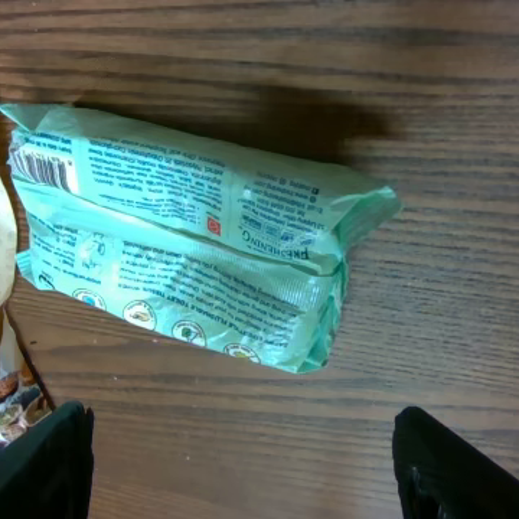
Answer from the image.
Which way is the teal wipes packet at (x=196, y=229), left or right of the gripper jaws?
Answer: Left.
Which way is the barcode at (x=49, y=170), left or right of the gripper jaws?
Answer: Left.
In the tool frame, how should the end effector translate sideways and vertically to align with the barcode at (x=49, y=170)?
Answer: Left 6.3cm and up 3.6cm.
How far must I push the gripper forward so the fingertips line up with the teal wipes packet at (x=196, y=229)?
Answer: 5.9cm.
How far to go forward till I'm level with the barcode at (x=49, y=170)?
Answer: 6.7cm.
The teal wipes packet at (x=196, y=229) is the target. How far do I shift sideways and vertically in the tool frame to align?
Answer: Left 1.8cm and up 2.0cm.
